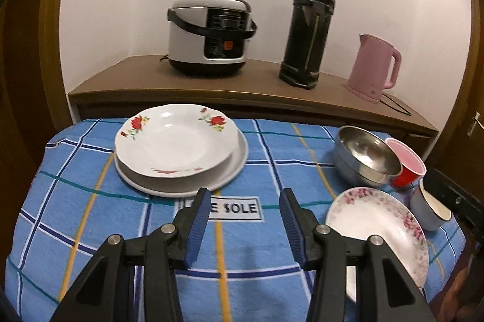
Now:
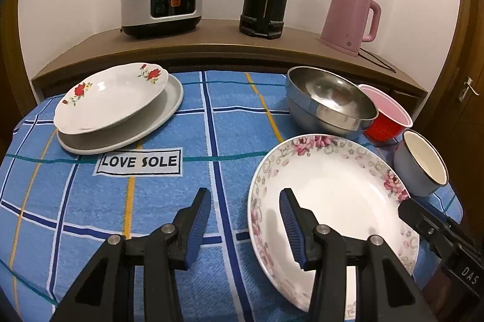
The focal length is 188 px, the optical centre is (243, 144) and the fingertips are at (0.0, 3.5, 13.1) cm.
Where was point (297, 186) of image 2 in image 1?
[347, 227]
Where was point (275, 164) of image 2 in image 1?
[334, 212]
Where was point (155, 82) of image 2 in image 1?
[222, 130]
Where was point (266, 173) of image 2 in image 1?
[329, 220]
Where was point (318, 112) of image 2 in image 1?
[360, 169]
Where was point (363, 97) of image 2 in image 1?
[390, 153]
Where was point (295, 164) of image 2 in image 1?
[346, 211]
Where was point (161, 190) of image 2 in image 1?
[248, 233]
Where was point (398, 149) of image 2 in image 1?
[414, 194]
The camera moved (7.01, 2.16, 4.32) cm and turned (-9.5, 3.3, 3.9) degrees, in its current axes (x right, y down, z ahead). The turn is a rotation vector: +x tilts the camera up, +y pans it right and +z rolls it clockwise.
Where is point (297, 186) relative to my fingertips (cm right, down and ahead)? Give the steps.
In image 1: (347, 227)
Lens distortion: too large to triangulate
Estimated depth ~ 16.1 cm
Right of the camera ~ 4.9 cm
Down from the camera ~ 3.8 cm
Offset = (right, down, depth) - fingertips = (4.9, 3.8, 16.1) - (0.0, 3.5, 13.1) = (4.9, 0.3, 3.0) cm
Between the fingers? no
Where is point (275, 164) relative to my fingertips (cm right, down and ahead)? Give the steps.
In image 1: (334, 212)
Lens distortion: too large to triangulate
Estimated depth ~ 15.9 cm
Right of the camera = (x - centre x) * depth / focal length = (275 - 243) * 15.9 / 188 = 2.7 cm
Down from the camera = (y - centre y) * depth / focal length = (164 - 144) * 15.9 / 188 = 1.7 cm
Offset = (right, down, depth) - fingertips = (2.7, 1.7, 15.9) - (0.0, 3.5, 13.1) = (2.7, -1.8, 2.8) cm
Between the fingers? no
